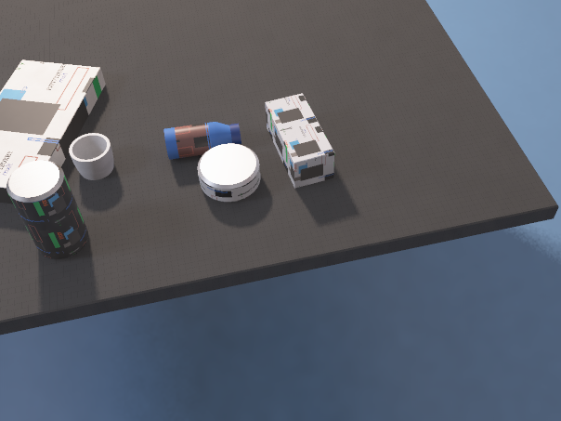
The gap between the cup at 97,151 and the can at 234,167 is 13 cm.
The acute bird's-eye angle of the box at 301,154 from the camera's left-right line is 72 deg.
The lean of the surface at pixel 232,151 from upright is 90 deg.
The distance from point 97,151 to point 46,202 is 20 cm.
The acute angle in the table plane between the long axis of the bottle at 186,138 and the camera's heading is 82 deg.
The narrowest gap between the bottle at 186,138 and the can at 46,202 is 15 cm.
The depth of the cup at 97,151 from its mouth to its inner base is 4 cm.
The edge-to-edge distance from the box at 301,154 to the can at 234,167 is 4 cm.
